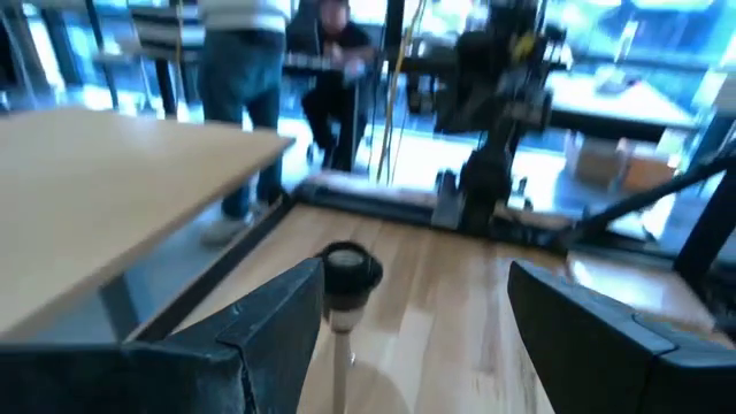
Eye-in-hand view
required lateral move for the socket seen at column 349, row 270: left
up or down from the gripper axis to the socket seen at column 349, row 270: down
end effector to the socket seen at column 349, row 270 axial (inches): 4.7
